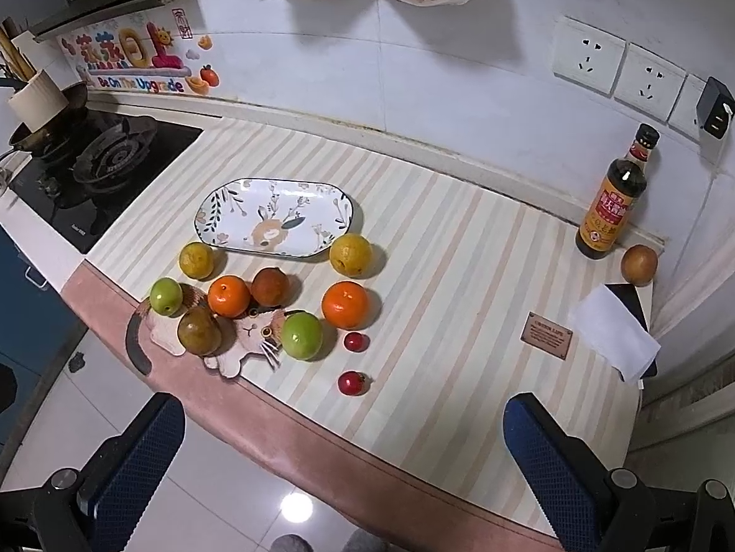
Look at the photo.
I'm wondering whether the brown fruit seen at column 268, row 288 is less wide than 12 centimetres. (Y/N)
Y
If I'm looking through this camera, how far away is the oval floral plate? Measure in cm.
65.3 centimetres
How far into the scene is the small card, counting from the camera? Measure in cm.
49.5 centimetres
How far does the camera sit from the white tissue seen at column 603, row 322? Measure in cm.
47.7 centimetres
